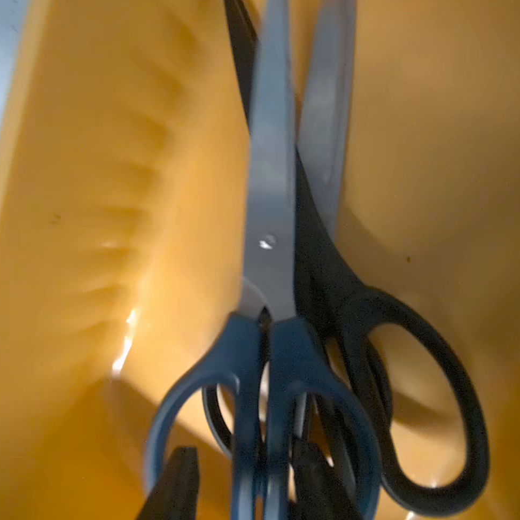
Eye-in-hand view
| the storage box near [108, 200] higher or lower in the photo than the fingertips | higher |
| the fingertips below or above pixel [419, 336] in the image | below |
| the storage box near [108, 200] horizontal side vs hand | left |
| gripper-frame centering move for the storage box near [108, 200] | left: 0.05 m / up: 0.05 m |
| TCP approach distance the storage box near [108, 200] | 0.06 m |
